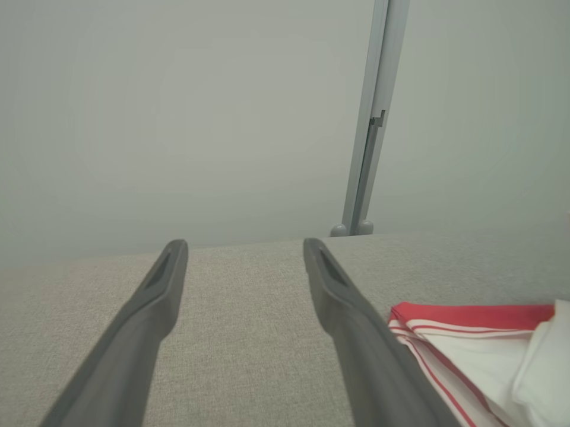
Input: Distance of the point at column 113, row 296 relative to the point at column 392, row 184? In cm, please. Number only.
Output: 65.8
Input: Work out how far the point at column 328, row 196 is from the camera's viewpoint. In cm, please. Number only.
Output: 70.0
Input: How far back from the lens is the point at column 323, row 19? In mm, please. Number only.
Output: 554
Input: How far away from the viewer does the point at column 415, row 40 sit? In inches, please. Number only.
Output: 24.4
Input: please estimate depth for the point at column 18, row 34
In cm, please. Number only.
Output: 41.2
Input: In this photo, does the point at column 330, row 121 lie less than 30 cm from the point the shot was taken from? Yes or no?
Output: No
